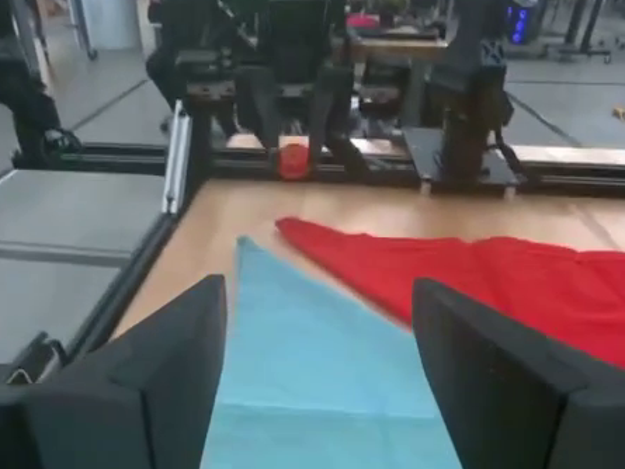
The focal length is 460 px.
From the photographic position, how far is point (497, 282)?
0.44m

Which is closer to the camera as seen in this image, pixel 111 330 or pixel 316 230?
pixel 111 330

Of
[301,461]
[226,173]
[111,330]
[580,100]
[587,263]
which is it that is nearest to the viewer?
[301,461]

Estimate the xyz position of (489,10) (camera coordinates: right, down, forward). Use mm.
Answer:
(203, -258, 537)

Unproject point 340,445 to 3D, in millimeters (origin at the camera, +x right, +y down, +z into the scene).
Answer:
(17, 132, 287)

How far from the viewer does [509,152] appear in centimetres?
64.7

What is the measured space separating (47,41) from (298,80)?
18.886 ft

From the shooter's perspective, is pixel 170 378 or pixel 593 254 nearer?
pixel 170 378

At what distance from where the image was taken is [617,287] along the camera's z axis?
446 millimetres

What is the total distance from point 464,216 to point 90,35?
5.28 metres

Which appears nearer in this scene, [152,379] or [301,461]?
[152,379]

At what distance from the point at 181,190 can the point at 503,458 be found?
526 mm

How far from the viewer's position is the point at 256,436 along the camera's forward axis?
288mm

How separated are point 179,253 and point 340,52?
0.26 meters

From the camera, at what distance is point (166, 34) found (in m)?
0.54

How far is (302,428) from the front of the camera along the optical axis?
29.4cm

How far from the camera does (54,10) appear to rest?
463.9 cm

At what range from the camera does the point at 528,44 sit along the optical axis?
529.9 cm

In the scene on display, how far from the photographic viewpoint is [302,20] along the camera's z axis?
0.34m

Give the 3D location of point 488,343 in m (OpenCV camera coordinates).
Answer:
(0.028, 0.018, 0.077)

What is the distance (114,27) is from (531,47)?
4670 millimetres

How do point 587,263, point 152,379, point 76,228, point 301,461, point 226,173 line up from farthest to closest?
point 76,228 → point 226,173 → point 587,263 → point 301,461 → point 152,379
